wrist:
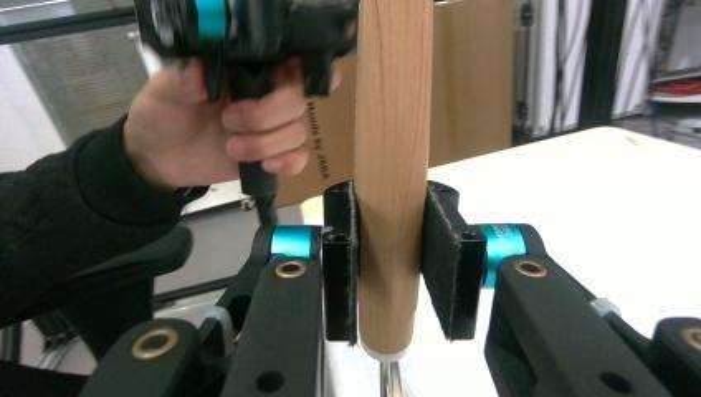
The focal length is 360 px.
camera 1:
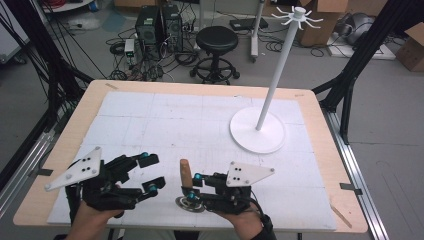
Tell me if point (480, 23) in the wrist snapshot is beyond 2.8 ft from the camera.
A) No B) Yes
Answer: B) Yes
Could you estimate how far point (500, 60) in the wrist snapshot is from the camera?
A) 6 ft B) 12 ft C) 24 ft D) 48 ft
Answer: A) 6 ft
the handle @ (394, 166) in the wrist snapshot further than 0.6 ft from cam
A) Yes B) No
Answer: B) No
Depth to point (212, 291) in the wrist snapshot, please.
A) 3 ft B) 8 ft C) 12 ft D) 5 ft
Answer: D) 5 ft
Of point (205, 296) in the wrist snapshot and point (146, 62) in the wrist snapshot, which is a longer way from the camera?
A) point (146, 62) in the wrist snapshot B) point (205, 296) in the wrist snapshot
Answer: A) point (146, 62) in the wrist snapshot
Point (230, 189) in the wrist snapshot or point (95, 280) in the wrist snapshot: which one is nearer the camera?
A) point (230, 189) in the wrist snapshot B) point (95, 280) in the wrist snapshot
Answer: B) point (95, 280) in the wrist snapshot
